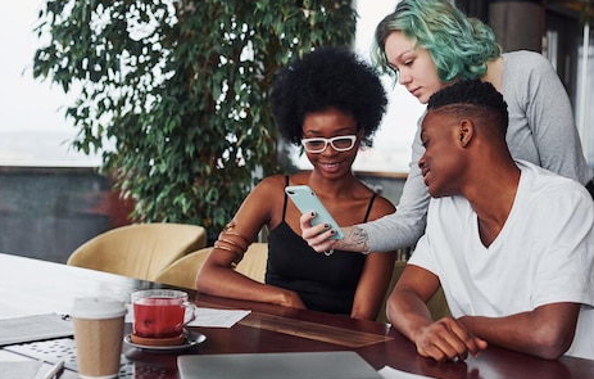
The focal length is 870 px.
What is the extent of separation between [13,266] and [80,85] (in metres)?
1.89

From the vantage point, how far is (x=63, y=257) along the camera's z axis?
15.0 ft

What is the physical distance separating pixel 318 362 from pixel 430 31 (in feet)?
3.38

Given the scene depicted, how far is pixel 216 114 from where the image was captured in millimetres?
4066

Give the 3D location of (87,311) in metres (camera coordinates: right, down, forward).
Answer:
(-0.31, 0.18, 1.33)

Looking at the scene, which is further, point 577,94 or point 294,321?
point 577,94

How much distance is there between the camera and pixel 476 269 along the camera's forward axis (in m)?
1.76

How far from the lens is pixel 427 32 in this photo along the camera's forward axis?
2.11 meters

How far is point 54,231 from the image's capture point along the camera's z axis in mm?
4515

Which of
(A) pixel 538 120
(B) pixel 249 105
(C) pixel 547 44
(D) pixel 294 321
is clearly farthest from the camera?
(C) pixel 547 44

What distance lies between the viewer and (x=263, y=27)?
156 inches

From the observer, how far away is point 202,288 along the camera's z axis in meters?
2.29

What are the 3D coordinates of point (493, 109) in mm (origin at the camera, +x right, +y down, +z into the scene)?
(406, -164, 1783)

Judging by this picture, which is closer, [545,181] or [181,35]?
[545,181]

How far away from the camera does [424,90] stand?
2.19 m

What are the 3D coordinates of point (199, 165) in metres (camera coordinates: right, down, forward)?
(-0.47, -0.12, 4.23)

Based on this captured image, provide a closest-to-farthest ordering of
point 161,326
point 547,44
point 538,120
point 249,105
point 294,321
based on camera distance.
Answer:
point 161,326, point 294,321, point 538,120, point 249,105, point 547,44

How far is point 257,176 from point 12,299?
254 centimetres

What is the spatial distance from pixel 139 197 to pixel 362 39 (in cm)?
182

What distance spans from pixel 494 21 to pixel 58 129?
3.62m

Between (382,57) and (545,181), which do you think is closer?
(545,181)

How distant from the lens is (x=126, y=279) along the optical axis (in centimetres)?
241

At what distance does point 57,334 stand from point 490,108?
0.97 m
